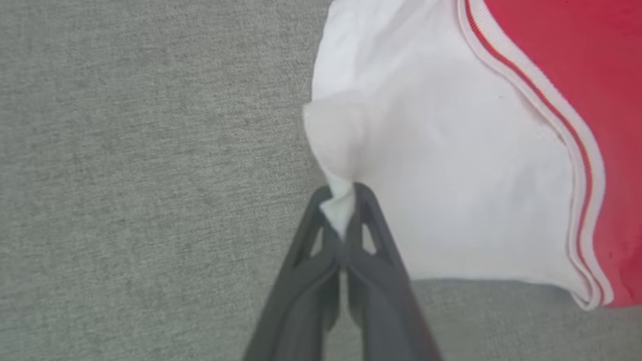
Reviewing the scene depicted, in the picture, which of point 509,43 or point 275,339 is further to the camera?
point 509,43

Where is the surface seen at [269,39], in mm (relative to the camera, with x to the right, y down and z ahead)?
(-21, -60, 184)

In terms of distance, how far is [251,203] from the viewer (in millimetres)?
170

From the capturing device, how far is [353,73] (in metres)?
0.17

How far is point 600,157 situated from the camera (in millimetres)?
159

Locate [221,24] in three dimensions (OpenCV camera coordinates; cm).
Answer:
(-4.2, -6.6, 18.6)

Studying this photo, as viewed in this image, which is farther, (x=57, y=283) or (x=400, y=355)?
(x=57, y=283)

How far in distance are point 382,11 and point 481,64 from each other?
4.6cm

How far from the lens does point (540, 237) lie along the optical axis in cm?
15.9

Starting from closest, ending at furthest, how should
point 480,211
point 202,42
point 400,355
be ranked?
point 400,355, point 480,211, point 202,42

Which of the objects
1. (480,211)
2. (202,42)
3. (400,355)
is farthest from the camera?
(202,42)

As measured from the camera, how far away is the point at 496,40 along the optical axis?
17.4cm

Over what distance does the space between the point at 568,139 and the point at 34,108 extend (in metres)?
0.21

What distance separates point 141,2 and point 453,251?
0.545 feet

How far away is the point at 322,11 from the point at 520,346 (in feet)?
0.53

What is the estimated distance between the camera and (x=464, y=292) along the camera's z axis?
0.541 ft

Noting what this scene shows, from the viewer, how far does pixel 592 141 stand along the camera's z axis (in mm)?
160

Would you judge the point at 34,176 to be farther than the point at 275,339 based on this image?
Yes

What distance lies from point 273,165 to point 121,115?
0.06 metres

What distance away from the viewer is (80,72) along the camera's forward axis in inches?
7.17

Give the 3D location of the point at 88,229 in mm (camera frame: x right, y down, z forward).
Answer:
(-85, 18, 169)

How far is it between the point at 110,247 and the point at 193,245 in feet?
0.10

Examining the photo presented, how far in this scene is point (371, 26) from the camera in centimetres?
17.2
